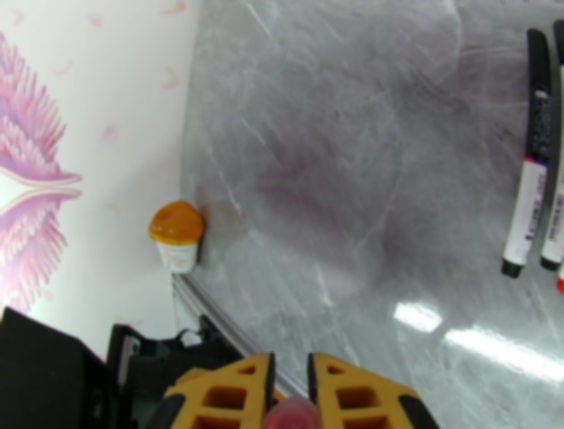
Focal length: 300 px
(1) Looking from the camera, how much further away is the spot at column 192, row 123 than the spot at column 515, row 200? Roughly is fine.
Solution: 410 mm
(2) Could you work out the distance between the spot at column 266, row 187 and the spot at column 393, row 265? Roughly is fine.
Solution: 179 mm
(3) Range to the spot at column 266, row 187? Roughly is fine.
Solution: 339 mm
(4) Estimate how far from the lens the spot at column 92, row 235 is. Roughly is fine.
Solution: 566 mm
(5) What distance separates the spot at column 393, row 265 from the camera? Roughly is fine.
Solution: 211 mm
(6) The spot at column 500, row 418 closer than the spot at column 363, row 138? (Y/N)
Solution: Y
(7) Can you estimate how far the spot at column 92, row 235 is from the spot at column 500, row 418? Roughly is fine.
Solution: 751 mm
